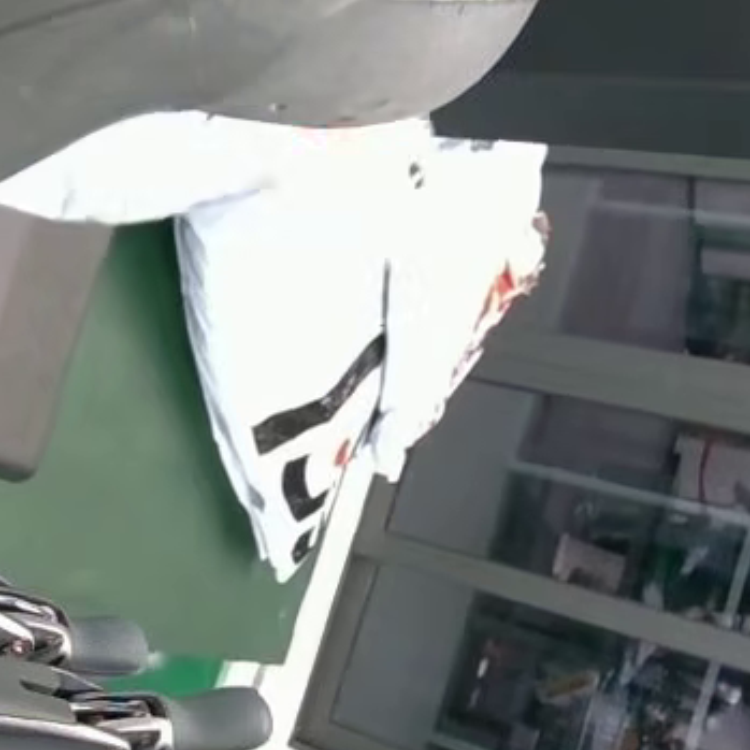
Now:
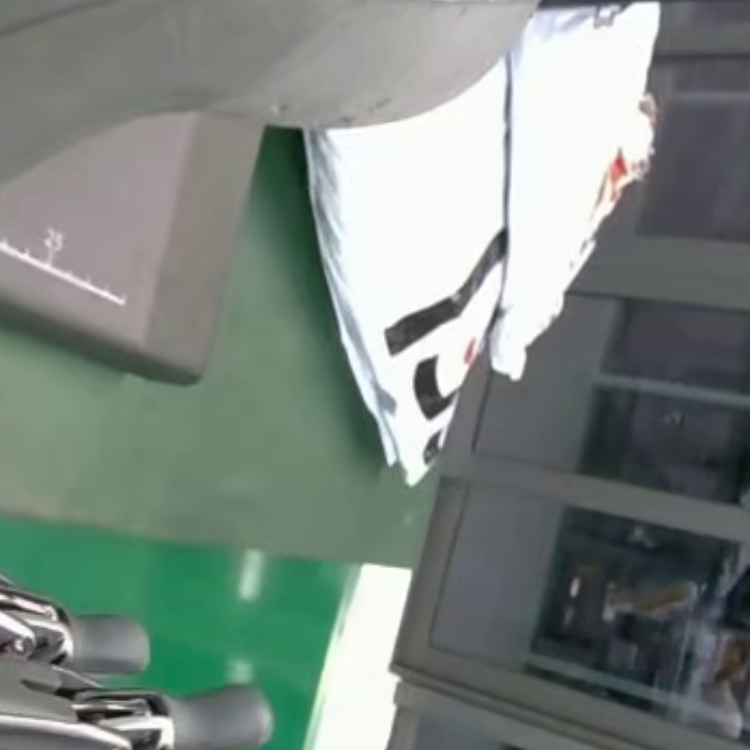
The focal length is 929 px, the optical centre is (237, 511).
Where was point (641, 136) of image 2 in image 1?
[531, 252]
